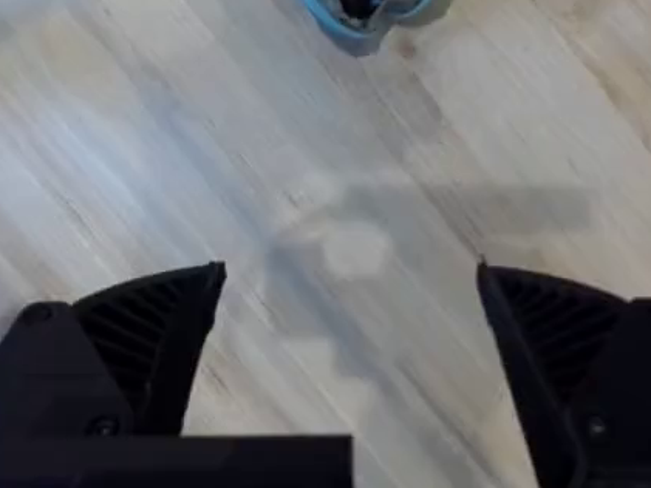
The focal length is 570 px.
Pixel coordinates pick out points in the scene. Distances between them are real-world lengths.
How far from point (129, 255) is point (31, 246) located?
72mm

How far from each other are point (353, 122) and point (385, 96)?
0.028 m

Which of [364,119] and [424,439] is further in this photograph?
[424,439]

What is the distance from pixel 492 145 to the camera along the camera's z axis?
37.9 centimetres

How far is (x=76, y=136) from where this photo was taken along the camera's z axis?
0.403m

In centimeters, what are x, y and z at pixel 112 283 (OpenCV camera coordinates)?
(-15.4, 2.8, 41.6)

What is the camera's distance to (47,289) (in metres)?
0.421

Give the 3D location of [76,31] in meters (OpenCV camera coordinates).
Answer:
(-0.172, -0.147, 0.393)

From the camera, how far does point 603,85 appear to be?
367mm

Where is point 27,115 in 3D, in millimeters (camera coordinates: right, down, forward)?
(-210, -91, 404)

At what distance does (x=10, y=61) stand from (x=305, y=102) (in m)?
0.210

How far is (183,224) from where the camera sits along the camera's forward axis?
0.405m

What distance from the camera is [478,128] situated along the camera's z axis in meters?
0.378

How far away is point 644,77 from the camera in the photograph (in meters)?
0.365

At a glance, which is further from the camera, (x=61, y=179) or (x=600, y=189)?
(x=61, y=179)

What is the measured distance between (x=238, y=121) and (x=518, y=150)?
7.58 inches

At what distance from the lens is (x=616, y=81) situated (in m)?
0.366

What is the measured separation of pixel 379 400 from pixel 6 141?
0.324 metres

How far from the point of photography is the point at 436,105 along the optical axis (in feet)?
1.241

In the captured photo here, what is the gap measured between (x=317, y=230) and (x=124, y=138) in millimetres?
150
